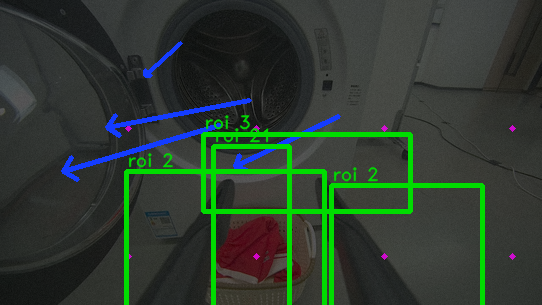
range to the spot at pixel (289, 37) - 41 centimeters.
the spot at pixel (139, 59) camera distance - 40 centimeters.
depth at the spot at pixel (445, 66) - 248 centimeters.
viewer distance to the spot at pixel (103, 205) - 30 centimeters.
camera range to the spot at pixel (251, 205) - 62 centimeters.
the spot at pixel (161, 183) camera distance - 54 centimeters.
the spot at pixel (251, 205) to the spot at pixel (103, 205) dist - 37 centimeters.
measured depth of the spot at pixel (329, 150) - 55 centimeters.
